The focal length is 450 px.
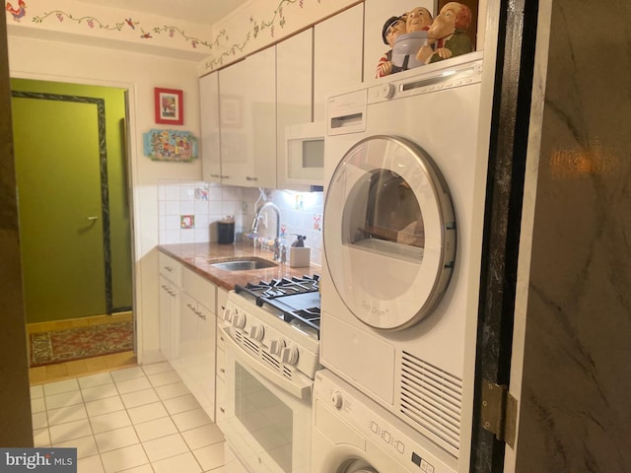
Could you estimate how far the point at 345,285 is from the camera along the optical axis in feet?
4.14

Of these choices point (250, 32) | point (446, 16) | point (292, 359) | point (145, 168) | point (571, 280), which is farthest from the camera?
point (145, 168)

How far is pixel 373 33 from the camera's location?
1.70m

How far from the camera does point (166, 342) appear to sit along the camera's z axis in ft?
11.0

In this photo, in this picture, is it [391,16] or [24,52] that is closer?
[391,16]

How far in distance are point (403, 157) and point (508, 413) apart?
56 cm

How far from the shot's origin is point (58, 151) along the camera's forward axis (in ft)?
13.5

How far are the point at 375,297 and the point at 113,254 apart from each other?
12.8 feet

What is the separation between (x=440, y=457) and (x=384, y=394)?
0.70 ft

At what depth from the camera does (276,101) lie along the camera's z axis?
92.1 inches

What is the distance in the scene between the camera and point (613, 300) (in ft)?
2.33

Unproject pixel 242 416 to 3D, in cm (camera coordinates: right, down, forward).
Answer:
(-32, 78, 198)

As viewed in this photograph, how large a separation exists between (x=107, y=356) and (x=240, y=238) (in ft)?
4.61

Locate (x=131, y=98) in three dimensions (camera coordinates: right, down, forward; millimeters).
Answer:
(-1311, -988, 3240)

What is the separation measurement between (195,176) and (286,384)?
2284 millimetres

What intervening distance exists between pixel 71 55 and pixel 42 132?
51.9 inches

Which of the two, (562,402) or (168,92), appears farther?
(168,92)

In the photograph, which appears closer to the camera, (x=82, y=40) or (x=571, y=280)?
(x=571, y=280)

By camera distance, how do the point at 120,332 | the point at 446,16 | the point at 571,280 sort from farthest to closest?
the point at 120,332
the point at 446,16
the point at 571,280

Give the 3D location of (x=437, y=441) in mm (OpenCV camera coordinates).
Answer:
(273, 461, 1019)

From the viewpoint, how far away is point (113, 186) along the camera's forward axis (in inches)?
172

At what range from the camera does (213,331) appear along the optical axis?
2457mm

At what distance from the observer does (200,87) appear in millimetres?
3393
